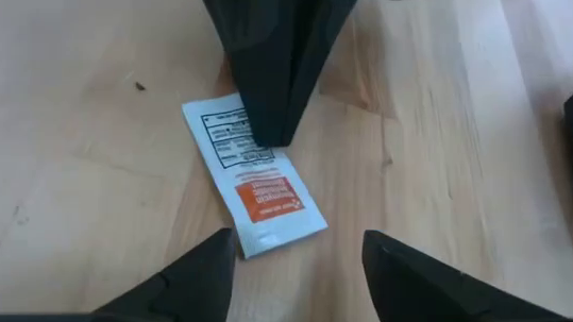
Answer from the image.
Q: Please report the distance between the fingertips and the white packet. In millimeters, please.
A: 25
